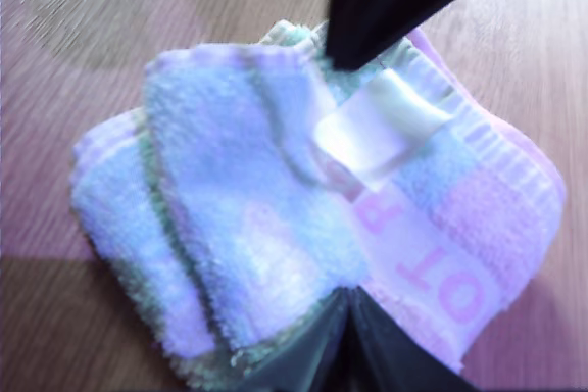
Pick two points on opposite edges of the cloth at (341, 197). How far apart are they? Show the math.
Actual size ≈ 14.1 cm
Opposite edges: (80, 217), (560, 181)
Size in the image = √((560 - 80)² + (217 - 181)²) = 481 px
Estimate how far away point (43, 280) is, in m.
0.12
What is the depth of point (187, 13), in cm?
17.9
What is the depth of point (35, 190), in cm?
13.1
